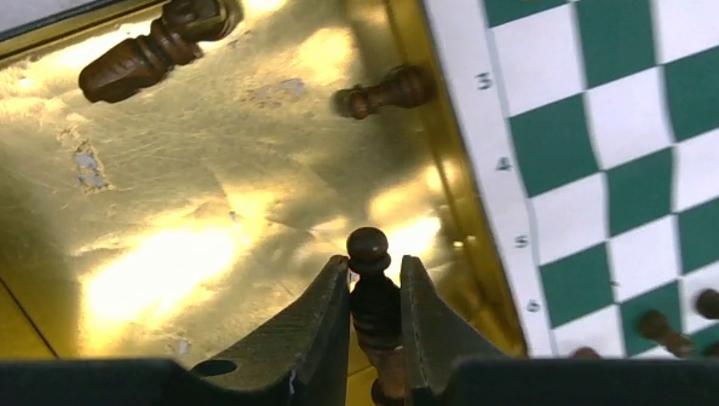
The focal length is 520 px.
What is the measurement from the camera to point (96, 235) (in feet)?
0.668

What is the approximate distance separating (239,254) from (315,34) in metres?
0.091

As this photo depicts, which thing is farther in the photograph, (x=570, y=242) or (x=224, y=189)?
(x=570, y=242)

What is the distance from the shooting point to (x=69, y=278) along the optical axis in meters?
0.207

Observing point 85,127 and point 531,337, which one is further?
point 531,337

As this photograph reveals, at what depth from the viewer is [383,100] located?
192 millimetres

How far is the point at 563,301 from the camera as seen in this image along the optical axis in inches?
9.75

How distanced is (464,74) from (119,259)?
0.152 m

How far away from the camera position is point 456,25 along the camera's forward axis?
201 millimetres

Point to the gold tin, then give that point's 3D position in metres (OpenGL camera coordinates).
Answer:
(161, 183), at (-0.073, 0.008, -0.202)

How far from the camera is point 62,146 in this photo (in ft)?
0.631

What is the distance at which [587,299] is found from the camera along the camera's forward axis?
0.250m

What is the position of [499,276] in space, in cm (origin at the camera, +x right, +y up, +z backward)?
(5.2, -2.7, -19.0)

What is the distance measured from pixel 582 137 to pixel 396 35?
0.309 feet

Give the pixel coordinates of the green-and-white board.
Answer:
[707, 86]

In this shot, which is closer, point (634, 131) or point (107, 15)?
point (107, 15)

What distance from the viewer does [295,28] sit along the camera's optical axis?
19.1 centimetres

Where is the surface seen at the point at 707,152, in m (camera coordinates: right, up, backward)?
(0.165, 0.024, -0.234)

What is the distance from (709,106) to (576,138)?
6.8 centimetres
